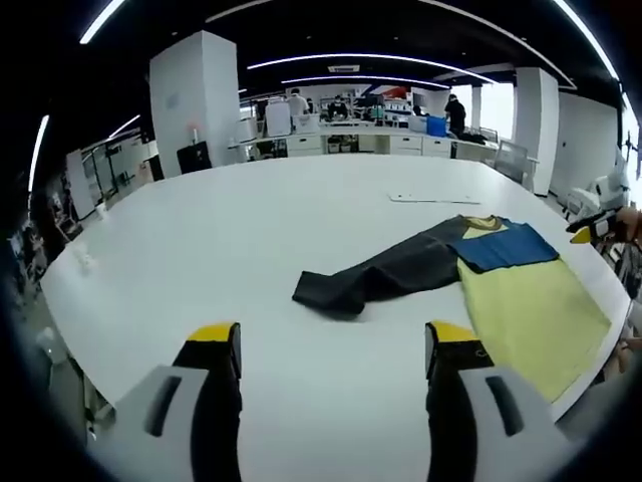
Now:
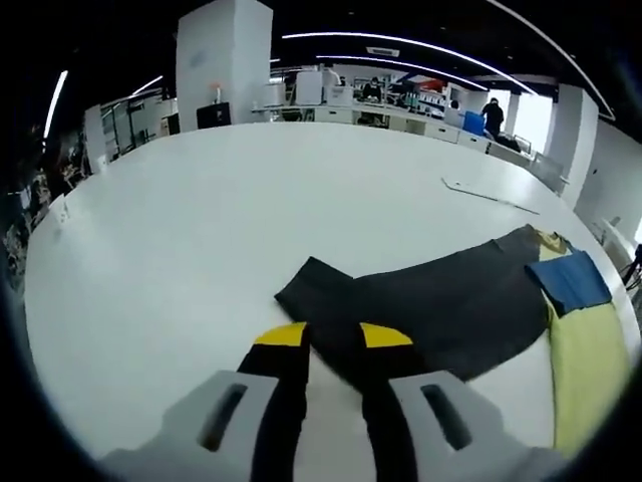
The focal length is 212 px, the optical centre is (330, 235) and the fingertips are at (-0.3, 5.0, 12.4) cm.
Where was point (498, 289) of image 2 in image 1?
[418, 262]
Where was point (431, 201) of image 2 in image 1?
[377, 214]
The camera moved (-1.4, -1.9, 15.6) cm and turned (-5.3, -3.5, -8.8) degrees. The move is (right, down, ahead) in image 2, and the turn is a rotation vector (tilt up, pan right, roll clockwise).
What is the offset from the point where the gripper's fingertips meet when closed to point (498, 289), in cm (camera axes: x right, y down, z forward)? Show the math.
Same point in image 1: (418, 262)
Lens distortion: too large to triangulate
Estimated depth ≈ 16.0 cm
Right of the camera ≈ 17.0 cm
Down from the camera ≈ 5.5 cm
Offset = (right, down, depth) - fingertips = (17.0, 5.5, 16.0) - (-0.3, 5.0, 12.4) = (17.3, 0.5, 3.6) cm
If I closed now, would that point be between the fingertips? no
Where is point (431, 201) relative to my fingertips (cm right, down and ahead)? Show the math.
Same point in image 1: (377, 214)
Lens distortion: too large to triangulate
Estimated depth ≈ 30.7 cm
Right of the camera ≈ 16.1 cm
Down from the camera ≈ -5.5 cm
Offset = (right, down, depth) - fingertips = (16.1, -5.5, 30.7) - (-0.3, 5.0, 12.4) = (16.4, -10.5, 18.3) cm
If I closed now, would that point be between the fingertips? no
